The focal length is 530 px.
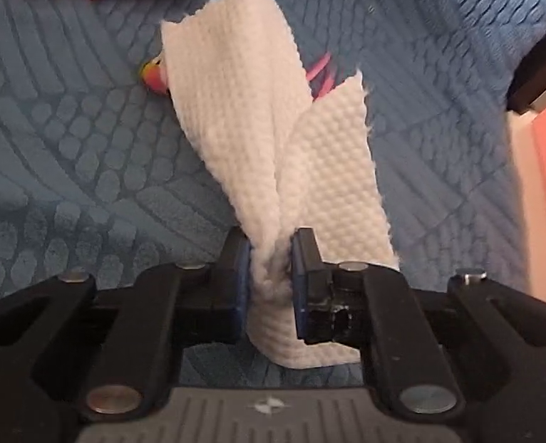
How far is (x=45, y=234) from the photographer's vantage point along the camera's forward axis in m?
0.181

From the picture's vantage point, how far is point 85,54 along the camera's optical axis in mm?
220

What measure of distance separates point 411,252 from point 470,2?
19.1 centimetres

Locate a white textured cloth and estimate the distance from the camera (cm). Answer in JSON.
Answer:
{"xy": [252, 90], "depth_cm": 16.8}

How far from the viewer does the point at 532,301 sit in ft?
0.297

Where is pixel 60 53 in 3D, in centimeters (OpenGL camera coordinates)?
(-9.5, 7.1, -21.4)

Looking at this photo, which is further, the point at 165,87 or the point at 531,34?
the point at 531,34

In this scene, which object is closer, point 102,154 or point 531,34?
point 102,154

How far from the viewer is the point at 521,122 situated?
1.242ft

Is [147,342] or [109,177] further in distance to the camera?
[109,177]

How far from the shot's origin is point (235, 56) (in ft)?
0.576

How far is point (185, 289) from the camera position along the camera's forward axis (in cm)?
10.3

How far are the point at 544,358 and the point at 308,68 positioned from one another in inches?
9.47

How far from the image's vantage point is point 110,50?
0.228 metres

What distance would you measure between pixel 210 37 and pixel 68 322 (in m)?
0.134

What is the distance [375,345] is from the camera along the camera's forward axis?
79 mm

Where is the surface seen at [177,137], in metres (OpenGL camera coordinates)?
(-0.041, 0.036, -0.226)

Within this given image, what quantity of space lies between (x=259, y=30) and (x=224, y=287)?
4.23 inches
